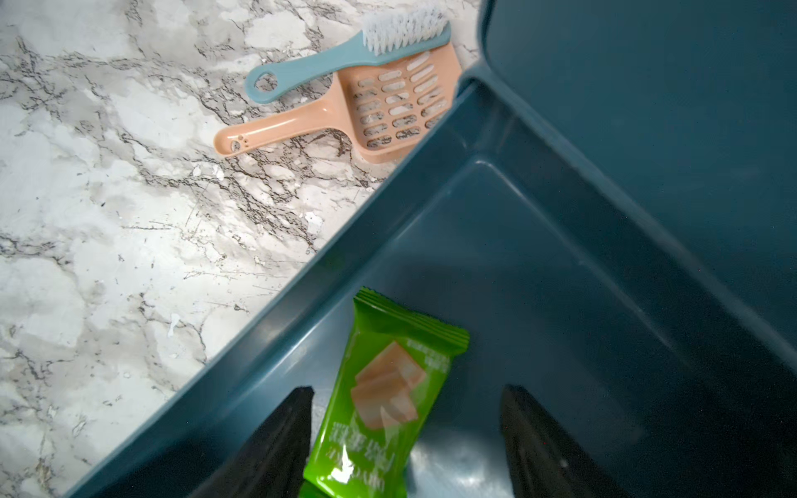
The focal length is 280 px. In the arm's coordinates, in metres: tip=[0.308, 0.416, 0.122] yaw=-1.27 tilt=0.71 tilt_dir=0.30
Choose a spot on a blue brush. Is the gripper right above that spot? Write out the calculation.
Blue brush: at (397, 35)
Where the gripper would land: (402, 398)
Gap right in the image ≈ -0.005 m
Gap up in the image ≈ 0.218 m
Image right, in the arm's axes = (cos(yaw), sin(yaw)) = (cos(-1.27), sin(-1.27)) = (0.296, -0.955)
Image up, in the arm's axes = (-sin(yaw), cos(yaw)) = (0.955, 0.296)
Move = gap right × image right + gap up × image up = -0.005 × (0.296, -0.955) + 0.218 × (0.955, 0.296) = (0.207, 0.069) m
New position = tip + move = (0.308, 0.416) + (0.207, 0.069) = (0.515, 0.485) m
Length of the move = √(0.207² + 0.069²) = 0.218 m
Lined up (within 0.02 m)? 0.218 ≥ 0.02, so no
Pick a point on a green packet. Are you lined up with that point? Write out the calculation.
Green packet: at (402, 346)
Where the gripper would land: (402, 398)
Gap right in the image ≈ 0.000 m
Gap up in the image ≈ 0.017 m
Image right, in the arm's axes = (cos(yaw), sin(yaw)) = (cos(-1.27), sin(-1.27)) = (0.296, -0.955)
Image up, in the arm's axes = (-sin(yaw), cos(yaw)) = (0.955, 0.296)
Move = gap right × image right + gap up × image up = 0.000 × (0.296, -0.955) + 0.017 × (0.955, 0.296) = (0.016, 0.005) m
New position = tip + move = (0.308, 0.416) + (0.016, 0.005) = (0.324, 0.421) m
Length of the move = √(0.016² + 0.005²) = 0.017 m
Lined up (within 0.02 m)? 0.017 < 0.02, so yes
